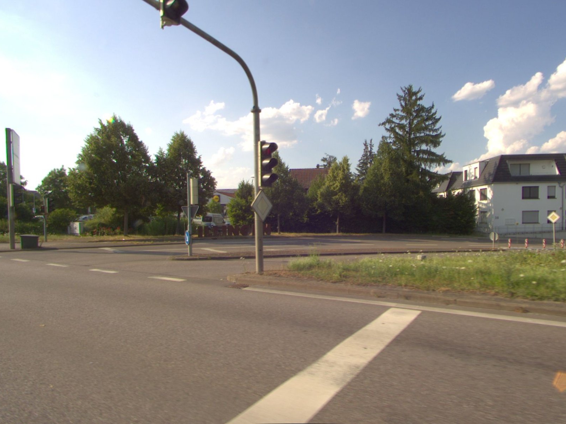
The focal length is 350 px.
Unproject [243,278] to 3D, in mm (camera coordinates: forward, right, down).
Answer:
(8662, -973, 1586)

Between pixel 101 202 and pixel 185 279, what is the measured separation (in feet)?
80.9

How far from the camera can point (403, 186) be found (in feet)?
129

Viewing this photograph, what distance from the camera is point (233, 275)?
360 inches

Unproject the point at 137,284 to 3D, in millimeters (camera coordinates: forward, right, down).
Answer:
(8568, -3538, 1705)

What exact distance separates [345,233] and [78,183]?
2710 centimetres

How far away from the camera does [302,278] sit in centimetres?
800

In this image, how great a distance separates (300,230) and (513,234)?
83.7 ft

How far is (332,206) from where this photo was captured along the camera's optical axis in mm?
36352

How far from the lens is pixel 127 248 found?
20674mm

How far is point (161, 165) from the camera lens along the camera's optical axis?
31.0 meters

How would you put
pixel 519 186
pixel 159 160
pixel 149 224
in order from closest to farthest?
1. pixel 159 160
2. pixel 149 224
3. pixel 519 186

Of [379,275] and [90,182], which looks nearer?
[379,275]

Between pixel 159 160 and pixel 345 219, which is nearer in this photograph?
pixel 159 160

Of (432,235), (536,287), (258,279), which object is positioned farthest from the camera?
(432,235)

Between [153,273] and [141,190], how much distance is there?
812 inches

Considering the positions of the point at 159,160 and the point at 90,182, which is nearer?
the point at 90,182

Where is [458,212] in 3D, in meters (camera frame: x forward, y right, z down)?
(39.29, 20.25, 0.07)

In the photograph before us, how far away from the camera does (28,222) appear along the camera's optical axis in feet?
116

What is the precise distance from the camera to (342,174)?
3565 centimetres

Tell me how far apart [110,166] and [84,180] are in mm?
3545

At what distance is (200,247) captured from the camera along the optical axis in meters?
22.0

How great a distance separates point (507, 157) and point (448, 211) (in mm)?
11883
